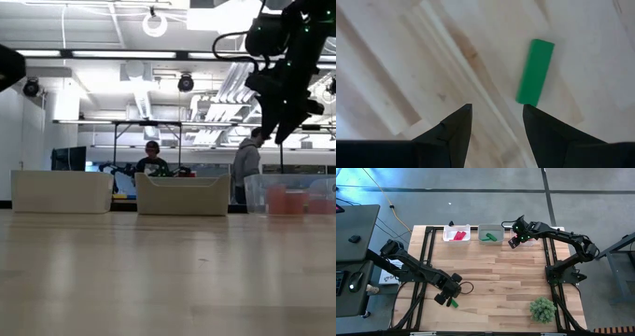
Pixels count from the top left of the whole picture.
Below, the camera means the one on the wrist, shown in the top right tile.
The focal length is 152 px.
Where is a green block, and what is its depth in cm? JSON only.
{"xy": [535, 72], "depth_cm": 17.3}
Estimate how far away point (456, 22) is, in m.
0.175
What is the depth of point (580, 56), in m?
0.184
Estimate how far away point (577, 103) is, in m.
0.194
